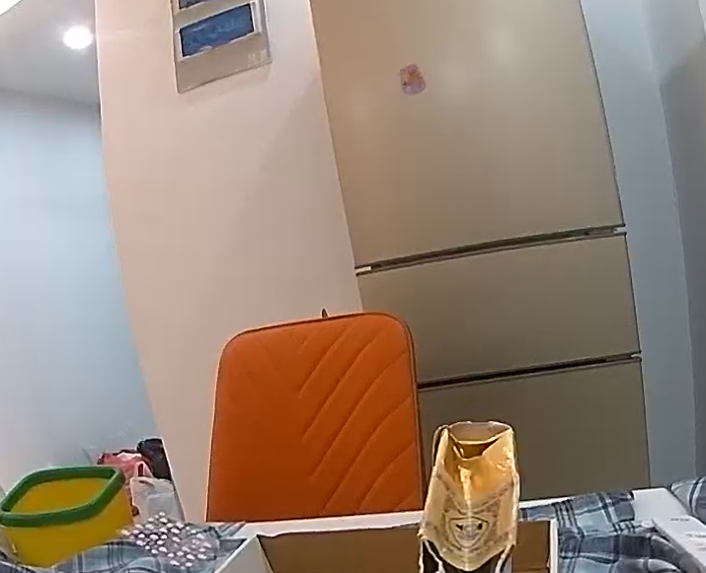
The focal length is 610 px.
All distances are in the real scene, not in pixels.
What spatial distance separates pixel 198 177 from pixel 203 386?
0.659 m

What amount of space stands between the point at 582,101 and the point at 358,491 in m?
0.811

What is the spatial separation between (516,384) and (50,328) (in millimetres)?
2775

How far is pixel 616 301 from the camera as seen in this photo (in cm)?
106.2

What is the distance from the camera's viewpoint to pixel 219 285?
1853 millimetres

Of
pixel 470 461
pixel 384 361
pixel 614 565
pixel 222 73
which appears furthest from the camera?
pixel 222 73

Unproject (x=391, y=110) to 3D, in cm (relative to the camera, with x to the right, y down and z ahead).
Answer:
(6.3, -34.5, 115.2)

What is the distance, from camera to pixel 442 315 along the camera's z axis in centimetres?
115.3

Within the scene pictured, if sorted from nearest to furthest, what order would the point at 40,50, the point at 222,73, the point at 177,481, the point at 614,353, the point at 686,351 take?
the point at 614,353 < the point at 686,351 < the point at 222,73 < the point at 177,481 < the point at 40,50

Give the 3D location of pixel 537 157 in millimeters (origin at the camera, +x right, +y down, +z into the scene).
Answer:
(330, -253, 1085)

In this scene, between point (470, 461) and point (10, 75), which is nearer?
point (470, 461)

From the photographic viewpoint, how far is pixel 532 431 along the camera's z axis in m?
1.121

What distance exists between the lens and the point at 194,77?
1822 mm

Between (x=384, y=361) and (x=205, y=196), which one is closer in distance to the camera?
(x=384, y=361)

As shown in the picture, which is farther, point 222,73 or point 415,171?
point 222,73

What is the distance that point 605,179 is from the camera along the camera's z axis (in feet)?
3.460

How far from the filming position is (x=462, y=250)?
3.727 ft

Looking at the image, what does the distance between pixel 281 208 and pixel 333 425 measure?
3.627ft

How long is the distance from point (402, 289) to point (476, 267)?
14.8 cm

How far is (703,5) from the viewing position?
40.69 inches

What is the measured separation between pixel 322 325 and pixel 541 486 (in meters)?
0.629

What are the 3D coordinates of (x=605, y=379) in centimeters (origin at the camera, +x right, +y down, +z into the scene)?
(47.9, 16.5, 107.5)

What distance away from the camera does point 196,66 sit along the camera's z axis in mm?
1817
